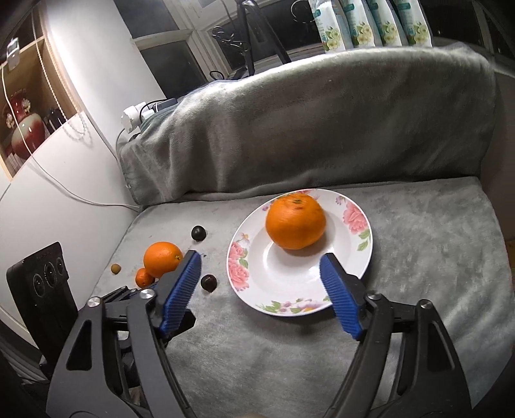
Could you work out how the large speckled orange seen at [295, 218] must move to reach the flowered white plate seen at [276, 280], in terms of the camera's left/right, up/down and forward/back? In inches, please.
0.8 inches left, 3.0 inches down, 0.3 inches forward

Is the large speckled orange seen at [295, 218] narrower than a width of 7 inches?
yes

